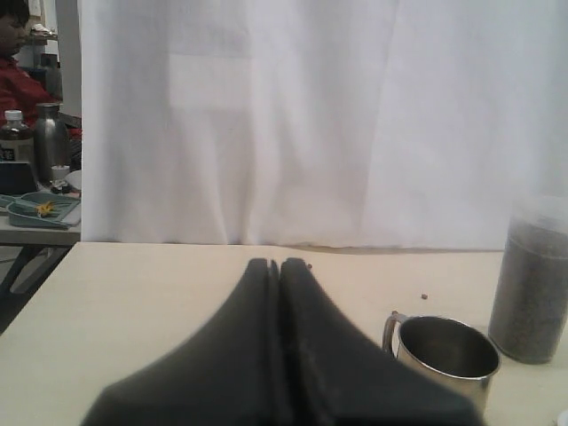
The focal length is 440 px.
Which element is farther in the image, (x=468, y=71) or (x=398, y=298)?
(x=468, y=71)

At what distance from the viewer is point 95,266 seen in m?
0.61

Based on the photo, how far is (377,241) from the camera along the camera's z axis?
2.358 feet

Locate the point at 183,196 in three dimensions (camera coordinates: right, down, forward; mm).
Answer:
(-151, 5, 669)

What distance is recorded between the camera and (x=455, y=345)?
0.40 m

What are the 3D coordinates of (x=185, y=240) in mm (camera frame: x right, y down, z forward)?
(-153, 74, 695)

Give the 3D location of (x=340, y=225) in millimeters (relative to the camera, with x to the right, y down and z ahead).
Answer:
(94, 53, 702)

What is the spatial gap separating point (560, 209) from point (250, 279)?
0.47m

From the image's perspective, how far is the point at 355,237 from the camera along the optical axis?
2.332ft

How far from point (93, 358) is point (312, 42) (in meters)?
0.47

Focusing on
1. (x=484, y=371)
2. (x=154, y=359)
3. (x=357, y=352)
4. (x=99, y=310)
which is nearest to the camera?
(x=357, y=352)

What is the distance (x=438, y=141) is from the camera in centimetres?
68.1

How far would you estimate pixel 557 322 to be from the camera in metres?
0.47

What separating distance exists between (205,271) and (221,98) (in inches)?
9.66

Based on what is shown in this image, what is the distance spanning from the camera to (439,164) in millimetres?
694

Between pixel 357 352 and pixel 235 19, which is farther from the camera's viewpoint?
pixel 235 19

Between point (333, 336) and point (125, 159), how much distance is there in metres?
0.62

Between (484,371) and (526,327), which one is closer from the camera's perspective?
(484,371)

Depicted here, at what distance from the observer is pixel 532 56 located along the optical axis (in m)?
0.66

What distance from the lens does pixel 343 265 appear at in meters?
0.66

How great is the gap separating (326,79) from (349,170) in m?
0.14

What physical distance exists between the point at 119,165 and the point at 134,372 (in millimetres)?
322

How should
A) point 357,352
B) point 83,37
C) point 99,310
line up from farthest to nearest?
point 83,37, point 99,310, point 357,352
